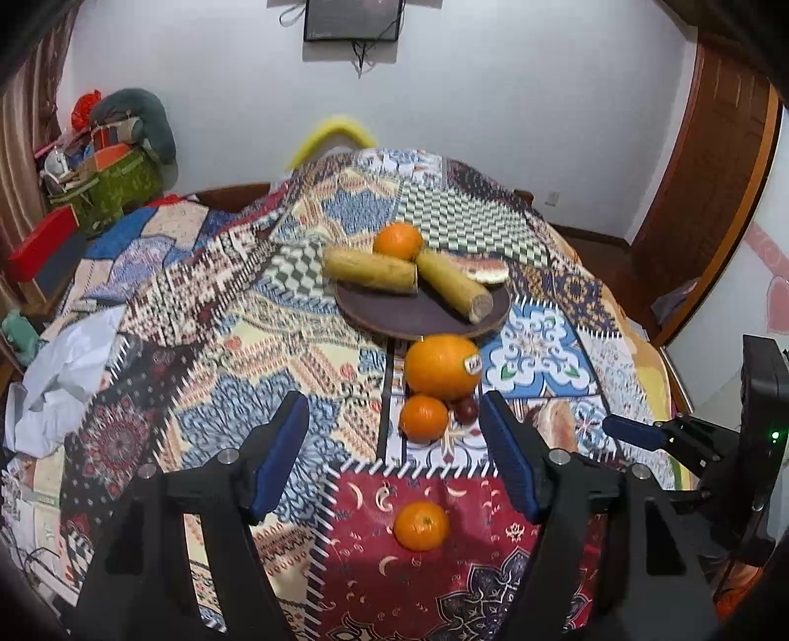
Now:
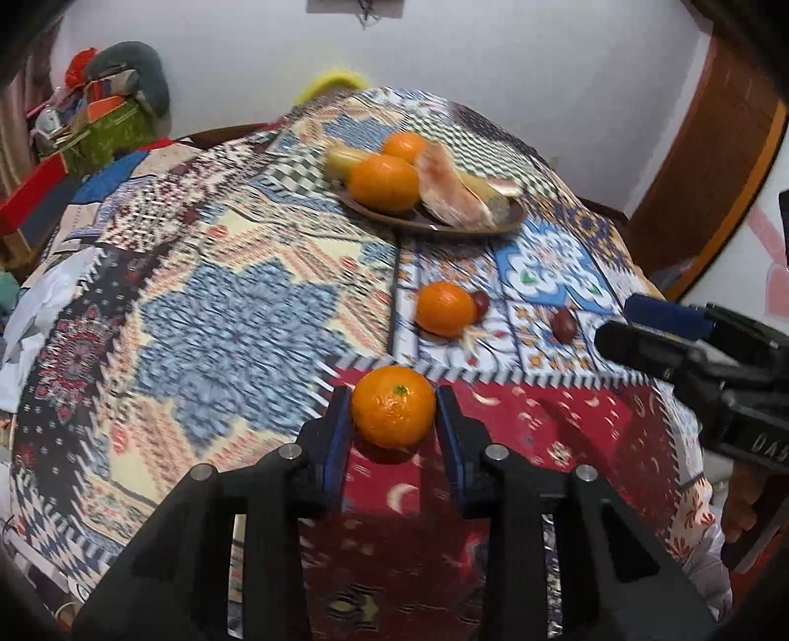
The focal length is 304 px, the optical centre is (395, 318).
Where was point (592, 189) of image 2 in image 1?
[594, 217]
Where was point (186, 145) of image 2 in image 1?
[193, 203]
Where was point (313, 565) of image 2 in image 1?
[324, 609]
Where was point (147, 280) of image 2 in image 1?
[177, 388]
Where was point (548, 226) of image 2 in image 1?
[533, 306]
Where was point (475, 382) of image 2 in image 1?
[449, 478]
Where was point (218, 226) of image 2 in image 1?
[233, 337]
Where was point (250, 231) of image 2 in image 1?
[262, 342]
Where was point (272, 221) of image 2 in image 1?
[280, 330]
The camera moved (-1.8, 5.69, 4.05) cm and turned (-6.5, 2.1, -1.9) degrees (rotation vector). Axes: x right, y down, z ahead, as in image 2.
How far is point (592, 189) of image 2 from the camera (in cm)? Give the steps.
In image 1: (594, 217)
Lens distortion: too large to triangulate
Depth ≈ 162.8 cm
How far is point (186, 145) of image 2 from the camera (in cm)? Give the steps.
In image 1: (193, 203)
Lens distortion: too large to triangulate
Depth ≈ 63.9 cm
